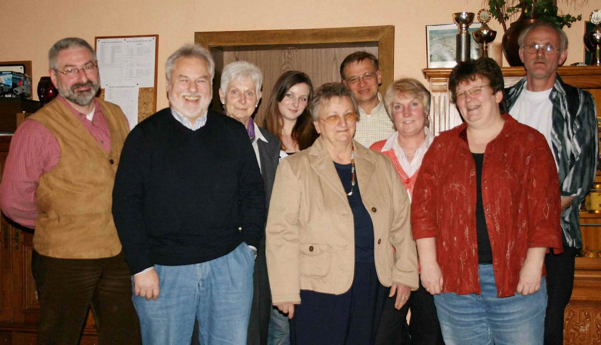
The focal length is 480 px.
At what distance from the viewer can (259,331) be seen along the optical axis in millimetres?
2244

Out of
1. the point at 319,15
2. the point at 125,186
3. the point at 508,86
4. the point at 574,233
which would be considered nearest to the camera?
the point at 125,186

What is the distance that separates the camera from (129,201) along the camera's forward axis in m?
1.77

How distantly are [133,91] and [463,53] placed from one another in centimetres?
232

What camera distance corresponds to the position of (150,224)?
1.81 metres

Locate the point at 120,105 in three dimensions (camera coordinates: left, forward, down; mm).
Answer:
(1327, 3572, -492)

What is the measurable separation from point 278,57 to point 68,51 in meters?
1.77

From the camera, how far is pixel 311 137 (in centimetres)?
264

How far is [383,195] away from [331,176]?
0.24 metres

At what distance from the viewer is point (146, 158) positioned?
70.6 inches

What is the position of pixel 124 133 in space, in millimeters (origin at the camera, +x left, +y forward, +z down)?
(857, 2359, -189)

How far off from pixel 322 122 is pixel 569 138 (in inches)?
48.9

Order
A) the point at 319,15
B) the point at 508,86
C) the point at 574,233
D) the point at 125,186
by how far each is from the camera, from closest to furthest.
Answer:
the point at 125,186 → the point at 574,233 → the point at 508,86 → the point at 319,15

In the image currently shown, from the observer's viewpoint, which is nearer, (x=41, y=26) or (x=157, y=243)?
(x=157, y=243)

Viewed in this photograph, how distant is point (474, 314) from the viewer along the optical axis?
1904 mm

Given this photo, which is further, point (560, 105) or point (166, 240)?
point (560, 105)

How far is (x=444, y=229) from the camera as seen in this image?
1926 mm

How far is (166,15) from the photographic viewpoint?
141 inches

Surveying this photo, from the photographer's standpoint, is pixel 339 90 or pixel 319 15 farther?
pixel 319 15

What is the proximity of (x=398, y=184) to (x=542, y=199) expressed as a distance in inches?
22.0

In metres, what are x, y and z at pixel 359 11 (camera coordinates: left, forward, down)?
(-0.41, 3.38, -1.13)

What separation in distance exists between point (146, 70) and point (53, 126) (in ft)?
5.15

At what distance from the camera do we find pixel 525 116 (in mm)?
2475
